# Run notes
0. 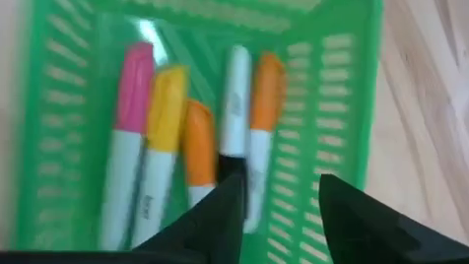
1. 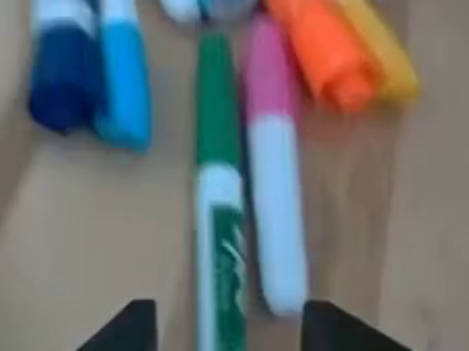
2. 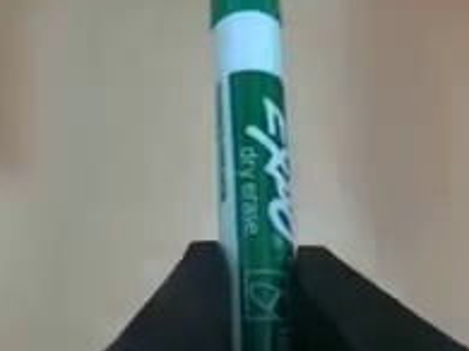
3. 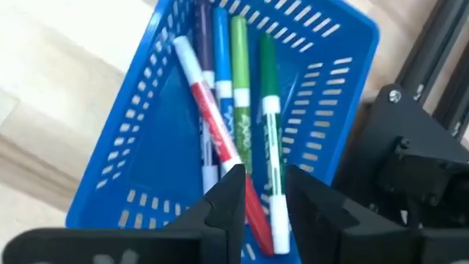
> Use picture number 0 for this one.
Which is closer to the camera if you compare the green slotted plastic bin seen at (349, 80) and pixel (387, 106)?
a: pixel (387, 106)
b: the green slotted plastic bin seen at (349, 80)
b
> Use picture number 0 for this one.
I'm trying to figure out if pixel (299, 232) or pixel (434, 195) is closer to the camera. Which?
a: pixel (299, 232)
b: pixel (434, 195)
a
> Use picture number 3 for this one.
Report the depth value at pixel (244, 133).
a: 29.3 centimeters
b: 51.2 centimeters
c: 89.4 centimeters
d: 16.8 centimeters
d
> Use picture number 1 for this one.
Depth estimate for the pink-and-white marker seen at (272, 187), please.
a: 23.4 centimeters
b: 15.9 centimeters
b
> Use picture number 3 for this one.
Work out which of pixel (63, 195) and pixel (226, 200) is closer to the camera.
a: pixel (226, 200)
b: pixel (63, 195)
a
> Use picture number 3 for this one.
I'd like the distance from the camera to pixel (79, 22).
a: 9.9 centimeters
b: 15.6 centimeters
b
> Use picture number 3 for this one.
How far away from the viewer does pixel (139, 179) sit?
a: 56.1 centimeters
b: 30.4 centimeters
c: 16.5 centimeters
c
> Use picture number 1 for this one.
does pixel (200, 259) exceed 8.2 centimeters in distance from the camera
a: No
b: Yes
b
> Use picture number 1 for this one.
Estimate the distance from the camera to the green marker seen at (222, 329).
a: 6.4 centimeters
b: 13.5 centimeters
b
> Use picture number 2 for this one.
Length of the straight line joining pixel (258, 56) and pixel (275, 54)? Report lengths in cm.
0.3 centimeters
